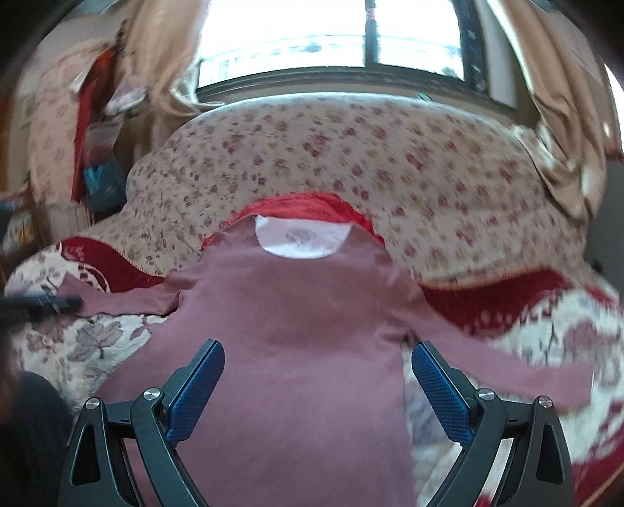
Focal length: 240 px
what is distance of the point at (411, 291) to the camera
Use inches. 16.1in.
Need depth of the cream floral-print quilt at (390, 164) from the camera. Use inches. 20.1in.
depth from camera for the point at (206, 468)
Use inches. 6.1in.
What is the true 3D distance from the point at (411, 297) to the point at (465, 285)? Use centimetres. 15.8cm.
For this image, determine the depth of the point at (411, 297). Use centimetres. 40.5cm.
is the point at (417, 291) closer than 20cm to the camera Nope.
